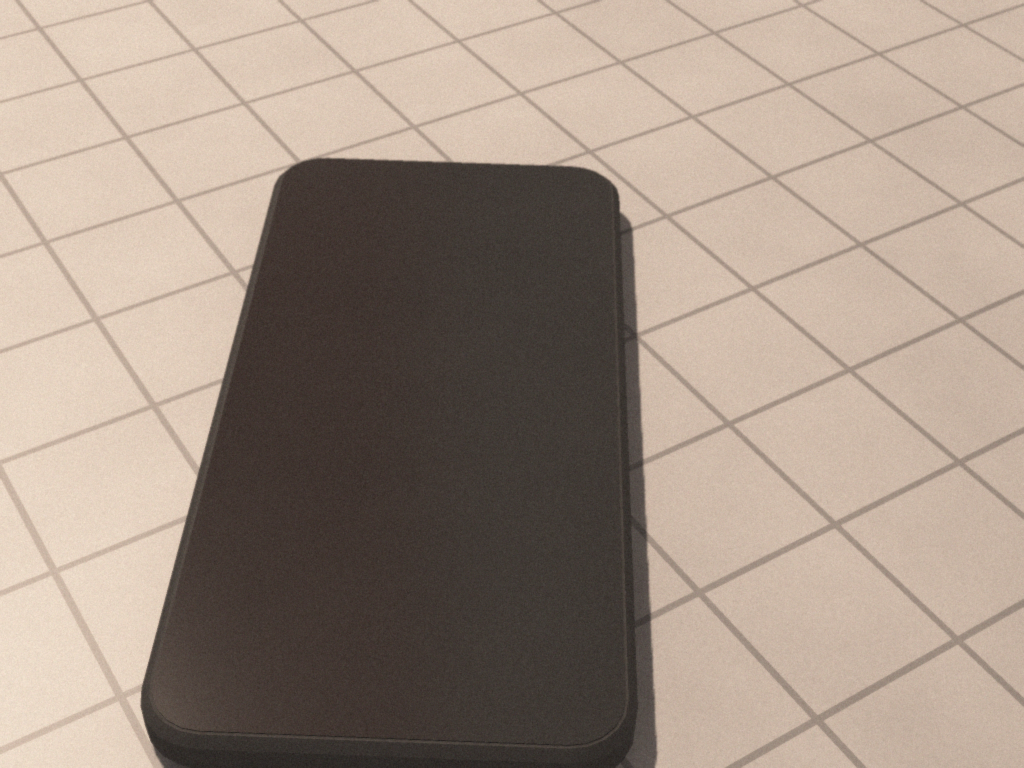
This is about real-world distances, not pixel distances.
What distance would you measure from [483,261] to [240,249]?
5.4 centimetres

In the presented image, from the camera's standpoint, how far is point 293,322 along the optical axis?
289 mm

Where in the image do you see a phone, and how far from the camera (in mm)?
(413, 485), 258 mm

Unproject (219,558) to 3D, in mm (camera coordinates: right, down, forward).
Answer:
(-47, 28, 245)

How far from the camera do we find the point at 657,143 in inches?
13.93

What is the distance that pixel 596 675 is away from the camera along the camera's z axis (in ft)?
0.750

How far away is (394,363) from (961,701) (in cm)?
11.5

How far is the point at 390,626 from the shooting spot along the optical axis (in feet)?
0.771

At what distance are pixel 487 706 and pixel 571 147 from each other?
0.165 m

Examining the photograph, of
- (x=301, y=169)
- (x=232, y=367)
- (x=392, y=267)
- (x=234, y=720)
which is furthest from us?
(x=301, y=169)

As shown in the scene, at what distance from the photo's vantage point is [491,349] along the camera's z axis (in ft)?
0.934

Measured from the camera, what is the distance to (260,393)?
274 mm

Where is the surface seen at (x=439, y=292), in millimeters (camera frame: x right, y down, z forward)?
(-14, -18, 297)

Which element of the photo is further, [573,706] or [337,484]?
[337,484]

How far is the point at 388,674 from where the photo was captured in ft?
0.748

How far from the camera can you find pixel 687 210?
0.334m

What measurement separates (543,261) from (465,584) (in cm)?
8.6

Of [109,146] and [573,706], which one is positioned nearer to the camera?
[573,706]
